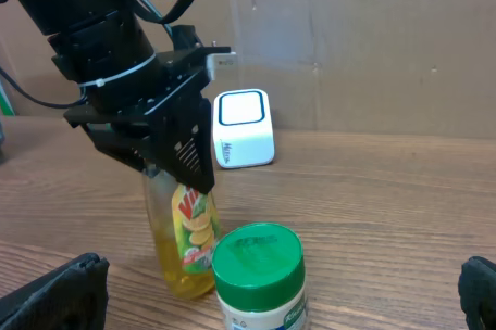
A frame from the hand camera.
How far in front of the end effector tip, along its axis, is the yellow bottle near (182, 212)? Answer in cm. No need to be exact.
17 cm
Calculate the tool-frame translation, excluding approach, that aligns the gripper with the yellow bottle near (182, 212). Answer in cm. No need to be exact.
9 cm to the left, then 10 cm down
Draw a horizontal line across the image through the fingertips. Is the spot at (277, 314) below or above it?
below
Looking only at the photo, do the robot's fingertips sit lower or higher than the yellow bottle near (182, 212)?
lower
